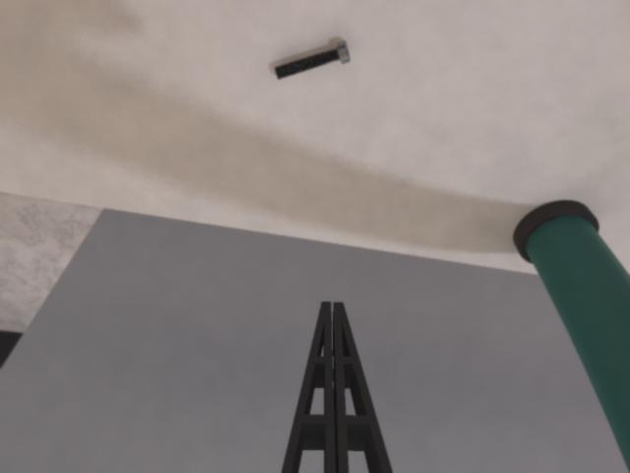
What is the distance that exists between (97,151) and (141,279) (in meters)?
0.403

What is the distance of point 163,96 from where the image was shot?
15.70 inches

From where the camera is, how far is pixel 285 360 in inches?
28.42

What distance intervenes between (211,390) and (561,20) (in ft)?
2.108

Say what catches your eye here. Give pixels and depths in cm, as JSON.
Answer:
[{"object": "bolt", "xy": [314, 61], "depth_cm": 36.4}]

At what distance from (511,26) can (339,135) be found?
0.580 feet

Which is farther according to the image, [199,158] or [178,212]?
[178,212]

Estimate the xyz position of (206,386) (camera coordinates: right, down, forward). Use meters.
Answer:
(-0.172, 0.238, 0.658)

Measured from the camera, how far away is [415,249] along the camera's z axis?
52.9 cm

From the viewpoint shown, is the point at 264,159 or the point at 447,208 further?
the point at 447,208

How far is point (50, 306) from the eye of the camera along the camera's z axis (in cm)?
70.9

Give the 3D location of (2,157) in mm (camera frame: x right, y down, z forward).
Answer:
(-334, -85, 444)

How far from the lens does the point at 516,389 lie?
2.529ft

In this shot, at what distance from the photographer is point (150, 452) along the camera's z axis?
57.3cm

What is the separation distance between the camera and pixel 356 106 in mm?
405

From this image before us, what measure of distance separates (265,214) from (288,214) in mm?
28

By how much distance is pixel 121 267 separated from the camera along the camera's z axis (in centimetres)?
80.1
